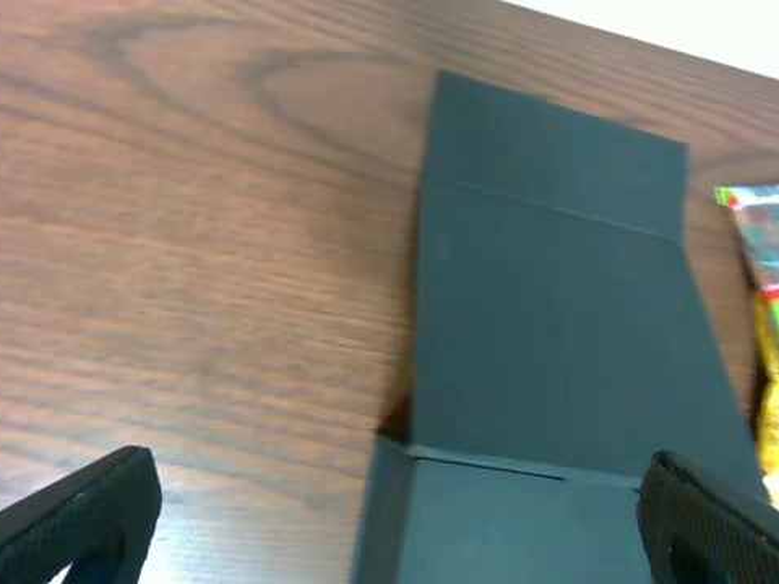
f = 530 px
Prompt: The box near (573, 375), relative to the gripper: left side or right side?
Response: Right.

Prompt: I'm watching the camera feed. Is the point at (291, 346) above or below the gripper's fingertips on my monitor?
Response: Above.

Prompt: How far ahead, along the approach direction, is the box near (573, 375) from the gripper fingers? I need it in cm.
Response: Approximately 16.5 centimetres.

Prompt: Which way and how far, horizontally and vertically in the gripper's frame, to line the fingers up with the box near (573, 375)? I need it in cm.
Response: 9.7 centimetres to the right; 9.3 centimetres down.

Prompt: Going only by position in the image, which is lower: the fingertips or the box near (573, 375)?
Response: The fingertips.

